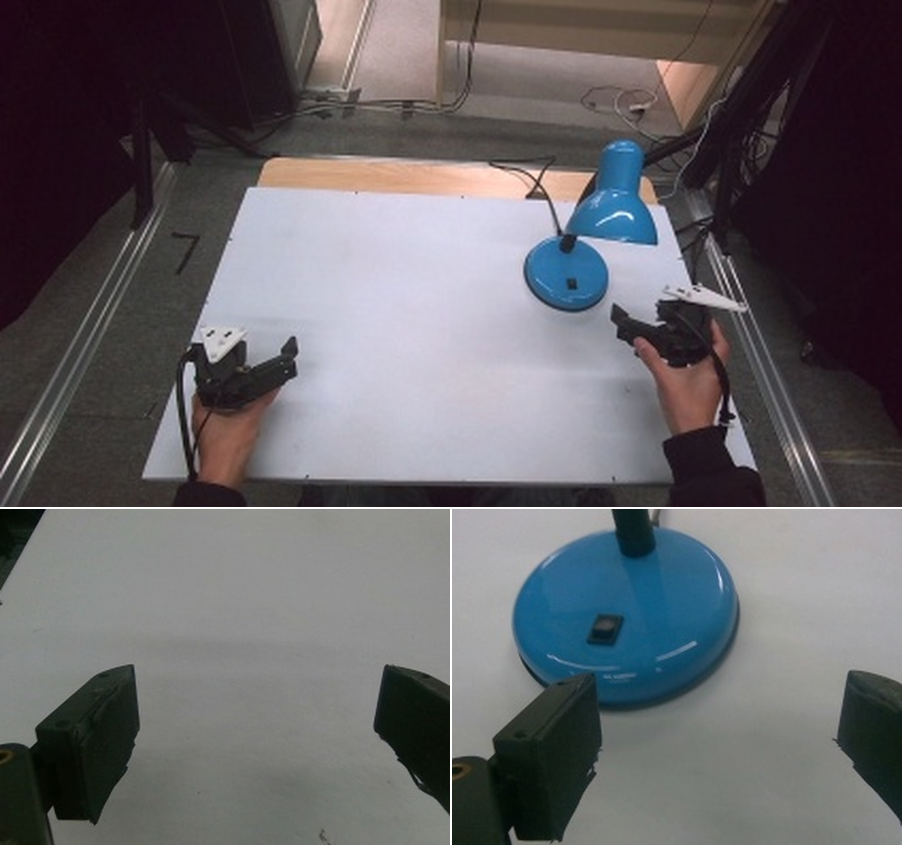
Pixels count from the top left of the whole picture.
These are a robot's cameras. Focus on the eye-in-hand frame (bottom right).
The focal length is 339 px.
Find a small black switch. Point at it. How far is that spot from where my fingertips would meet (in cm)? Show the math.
Where the fingertips would meet: at (722, 721), depth ≈ 11.2 cm
Small black switch: at (605, 628), depth ≈ 18.2 cm
Ahead = object depth − fingertip depth = 18.2 − 11.2 = 7.0 cm
Right of the fingertips ≈ -5.7 cm
Down from the fingertips ≈ -4.5 cm
Straight-line distance = √(ahead² + right² + down²) = √(7.0² + (-5.7)² + (-4.5)²) = 10.1 cm
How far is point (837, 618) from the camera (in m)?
0.215
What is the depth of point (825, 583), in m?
0.233
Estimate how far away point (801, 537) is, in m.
0.259
